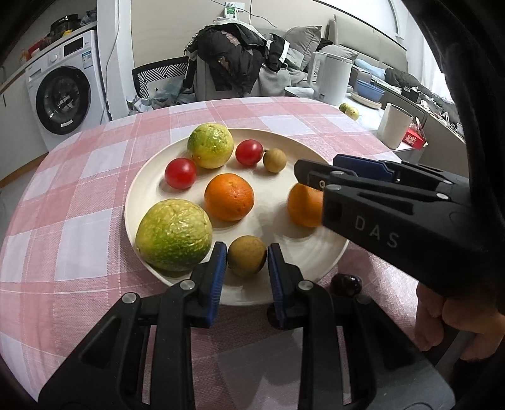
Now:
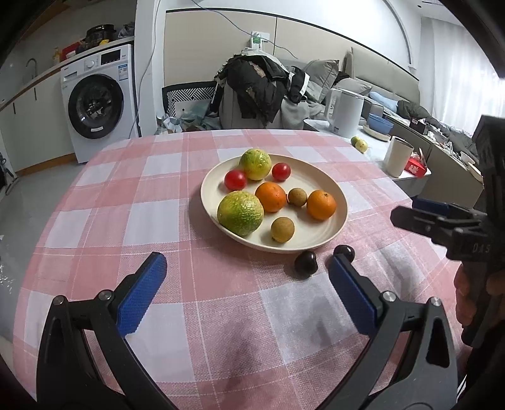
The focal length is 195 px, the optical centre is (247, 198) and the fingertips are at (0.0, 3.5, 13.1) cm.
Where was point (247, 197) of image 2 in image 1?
[176, 215]
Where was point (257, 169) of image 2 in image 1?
[209, 154]
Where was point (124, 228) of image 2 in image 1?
[56, 256]
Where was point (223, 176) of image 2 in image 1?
[164, 169]
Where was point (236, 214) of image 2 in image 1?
[160, 248]
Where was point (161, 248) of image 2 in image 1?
[88, 285]
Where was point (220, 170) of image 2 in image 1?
[164, 159]
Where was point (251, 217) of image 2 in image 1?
[185, 250]
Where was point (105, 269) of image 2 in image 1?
[40, 313]
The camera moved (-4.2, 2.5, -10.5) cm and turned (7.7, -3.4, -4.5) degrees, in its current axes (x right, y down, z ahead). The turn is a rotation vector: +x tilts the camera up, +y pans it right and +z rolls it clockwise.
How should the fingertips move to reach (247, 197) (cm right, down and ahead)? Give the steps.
Match in image 1: (176, 215)
Lens distortion: small
Corrected for the turn = (176, 215) rotated by (-7.7, 3.4, 4.5) degrees = (186, 236)
Shift in x = 186 - 247 = -61 px
Pixels from centre = 186 - 247 = -61 px
Depth = (focal length · move right - pixels from centre · move ahead) / shift = (195 · (-4.2) - (-61) · (-10.5)) / (-61) = (-819 - 640.5) / (-61) = -1459.5 / (-61) = 23.9 cm
Right of the camera = (x - centre x) · depth / focal length = (247 - 247) · 23.9 / 195 = 0.0 cm
Down from the camera = (y - centre y) · depth / focal length = (197 - 198) · 23.9 / 195 = -0.1 cm
From the fingertips = (right, down, depth) - fingertips = (0.0, -0.1, 23.9) - (0.0, 3.5, 13.1) = (0.0, -3.6, 10.8) cm
Would closing now pinch that exact spot? no
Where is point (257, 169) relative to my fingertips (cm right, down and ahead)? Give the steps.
Match in image 1: (209, 154)
Lens distortion: small
Corrected for the turn = (209, 154) rotated by (-7.7, 3.4, 4.5) degrees = (224, 179)
Shift in x = 224 - 257 = -33 px
Pixels from centre = 224 - 247 = -23 px
Depth = (focal length · move right - pixels from centre · move ahead) / shift = (195 · (-4.2) - (-23) · (-10.5)) / (-33) = (-819 - 241.5) / (-33) = -1060.5 / (-33) = 32.1 cm
Right of the camera = (x - centre x) · depth / focal length = (257 - 247) · 32.1 / 195 = 1.6 cm
Down from the camera = (y - centre y) · depth / focal length = (169 - 198) · 32.1 / 195 = -4.8 cm
From the fingertips = (right, down, depth) - fingertips = (1.6, -4.8, 32.1) - (0.0, 3.5, 13.1) = (1.6, -8.3, 19.0) cm
Would closing now pinch that exact spot? no
